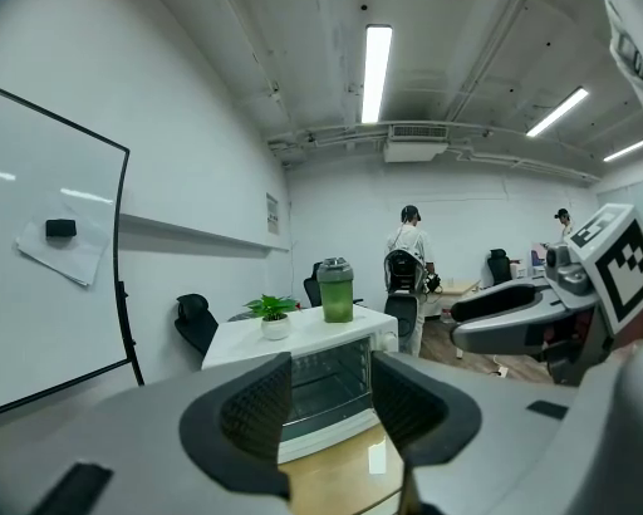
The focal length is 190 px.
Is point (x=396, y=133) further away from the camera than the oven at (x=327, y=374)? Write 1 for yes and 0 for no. 1
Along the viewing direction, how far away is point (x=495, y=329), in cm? 10.9 centimeters
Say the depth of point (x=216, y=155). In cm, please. 148.8 centimeters
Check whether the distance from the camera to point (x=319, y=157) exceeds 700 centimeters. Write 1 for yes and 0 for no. 0
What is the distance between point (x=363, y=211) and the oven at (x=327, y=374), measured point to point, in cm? 308.5 centimeters
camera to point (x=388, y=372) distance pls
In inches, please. 3.4 inches
